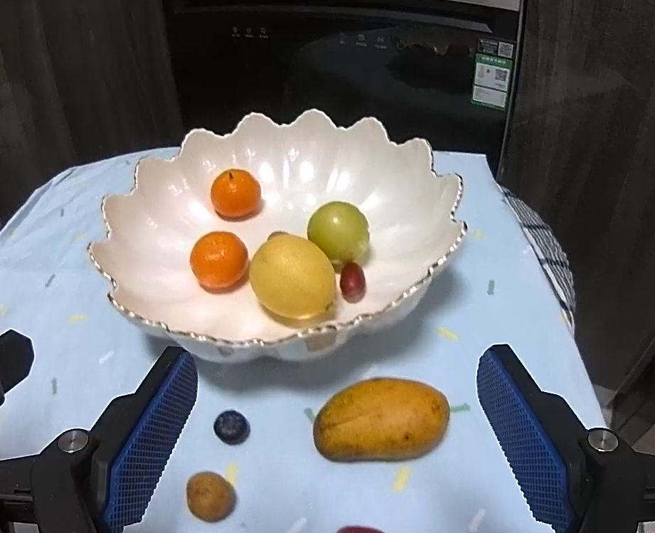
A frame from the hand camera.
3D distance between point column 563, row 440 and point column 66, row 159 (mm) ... 782
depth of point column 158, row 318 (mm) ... 289
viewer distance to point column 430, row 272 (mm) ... 265
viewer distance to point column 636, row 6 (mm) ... 313
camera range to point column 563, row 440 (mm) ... 75
